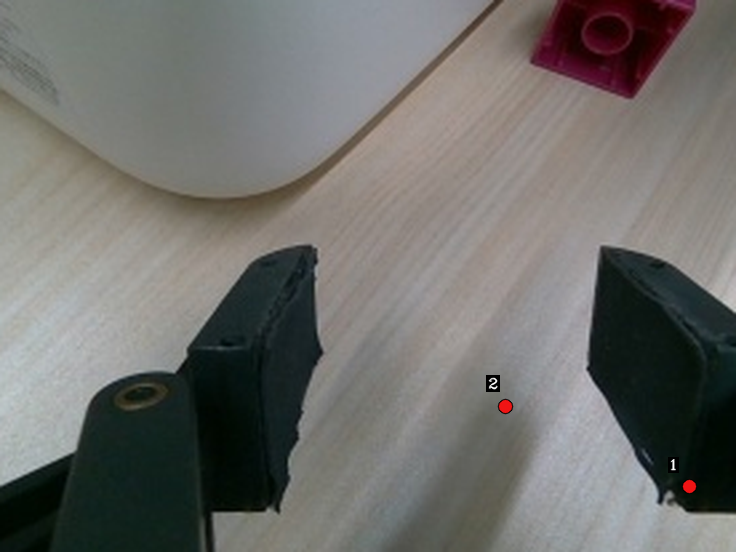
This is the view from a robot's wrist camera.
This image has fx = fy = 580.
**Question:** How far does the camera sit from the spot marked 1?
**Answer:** I'd estimate 0.062 metres.

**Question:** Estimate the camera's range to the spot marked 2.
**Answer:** 0.120 metres or so.

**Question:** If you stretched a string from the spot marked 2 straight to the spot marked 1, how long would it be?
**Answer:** Estimated: 0.059 metres.

